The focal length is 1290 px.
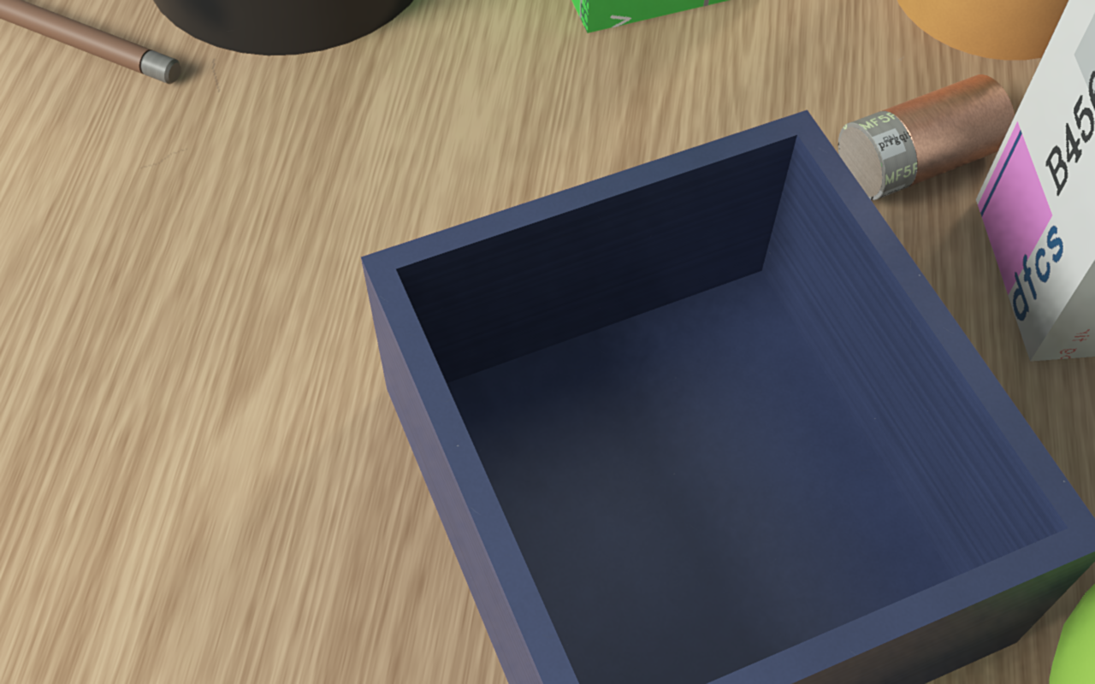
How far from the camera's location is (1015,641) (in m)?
0.339

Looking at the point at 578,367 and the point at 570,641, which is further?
the point at 578,367

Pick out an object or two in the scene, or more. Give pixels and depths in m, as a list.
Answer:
- battery (926,135): 0.402 m

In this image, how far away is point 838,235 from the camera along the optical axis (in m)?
0.343

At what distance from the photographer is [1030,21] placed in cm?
43.7

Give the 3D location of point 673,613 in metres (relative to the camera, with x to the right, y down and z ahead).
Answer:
(0.033, 0.072, 0.341)

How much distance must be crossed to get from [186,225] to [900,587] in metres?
0.243

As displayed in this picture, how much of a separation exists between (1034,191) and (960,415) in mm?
96

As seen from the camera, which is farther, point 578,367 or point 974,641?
point 578,367

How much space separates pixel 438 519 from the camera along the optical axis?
0.358m

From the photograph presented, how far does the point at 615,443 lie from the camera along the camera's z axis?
1.206 ft

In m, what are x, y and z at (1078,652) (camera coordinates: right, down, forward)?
(0.120, 0.071, 0.292)

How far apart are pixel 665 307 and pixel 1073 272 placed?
11.6cm

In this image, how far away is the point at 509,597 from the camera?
0.276 metres

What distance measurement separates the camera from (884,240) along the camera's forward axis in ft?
1.074

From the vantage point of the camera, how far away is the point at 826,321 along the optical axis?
36.8cm

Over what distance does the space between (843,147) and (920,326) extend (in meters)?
0.115

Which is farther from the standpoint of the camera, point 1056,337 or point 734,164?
point 1056,337
